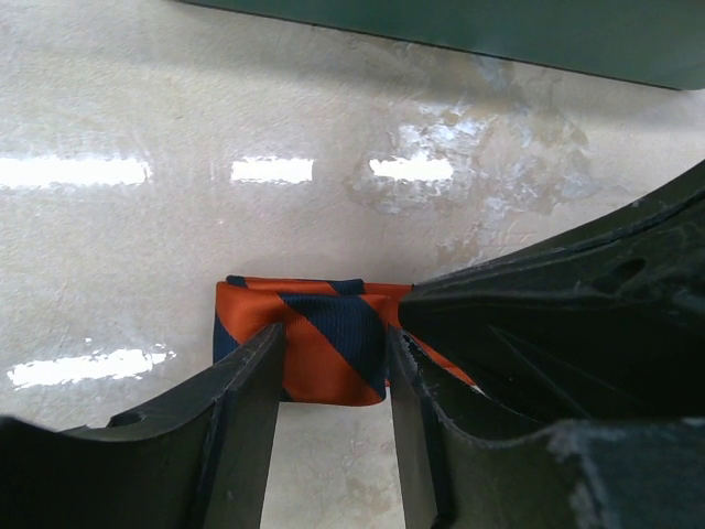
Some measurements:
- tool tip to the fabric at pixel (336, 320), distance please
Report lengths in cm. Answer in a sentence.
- The gap from the gripper tips to the fabric at pixel (336, 320) is around 0.7 cm.
